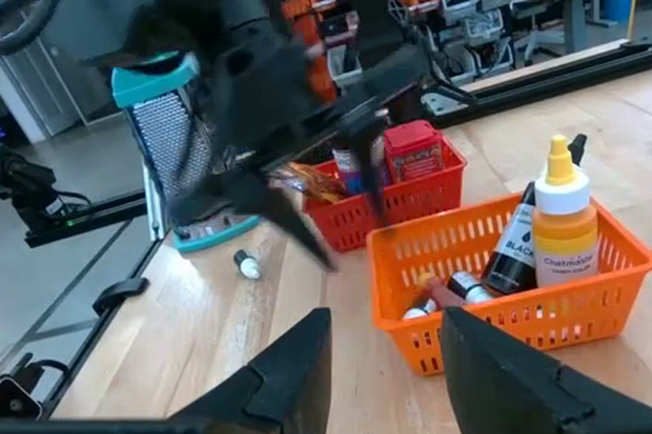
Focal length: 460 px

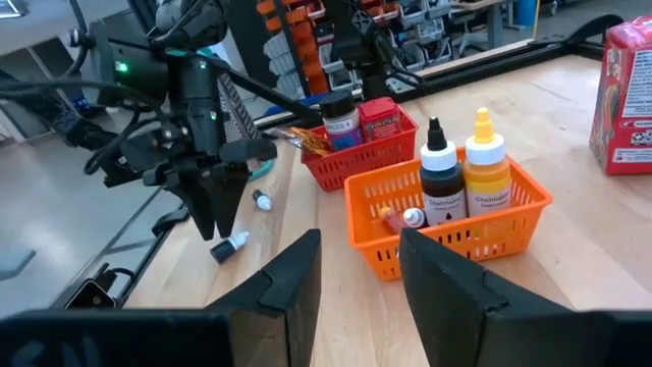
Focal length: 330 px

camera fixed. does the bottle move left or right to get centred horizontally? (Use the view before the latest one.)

left

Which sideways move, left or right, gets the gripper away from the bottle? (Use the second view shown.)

left

